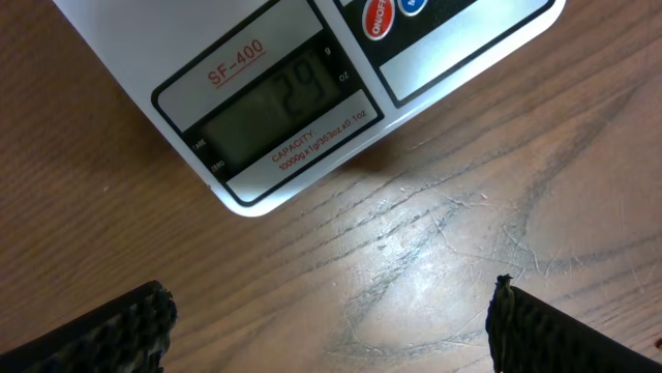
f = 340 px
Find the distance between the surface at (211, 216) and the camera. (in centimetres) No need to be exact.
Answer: about 16 centimetres
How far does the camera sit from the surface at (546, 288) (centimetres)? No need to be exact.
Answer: about 17 centimetres
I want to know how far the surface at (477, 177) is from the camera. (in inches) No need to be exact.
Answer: about 6 inches
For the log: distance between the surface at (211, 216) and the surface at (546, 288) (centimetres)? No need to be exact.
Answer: about 17 centimetres
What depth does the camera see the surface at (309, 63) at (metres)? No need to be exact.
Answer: about 0.12 metres
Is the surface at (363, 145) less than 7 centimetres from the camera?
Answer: nope
